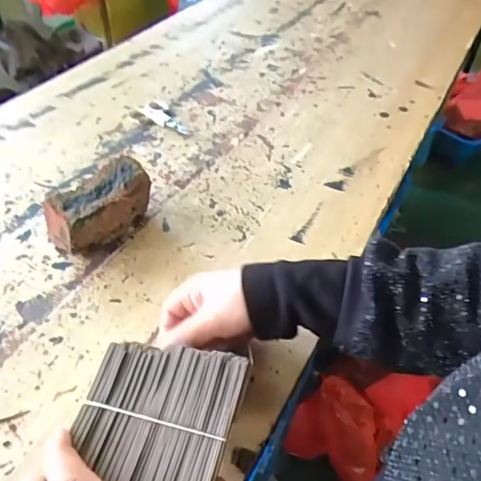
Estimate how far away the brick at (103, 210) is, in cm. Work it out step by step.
Opposite edges: (48, 238), (150, 181)
Physical size ≈ 12.7 cm
Size in the image = √((150 − 48)² + (238 − 181)²) = 117 px
Focal length ≈ 450 px
Distance = focal length × physical size / size in the image = 450 × 12.7 / 117 = 48.8 cm
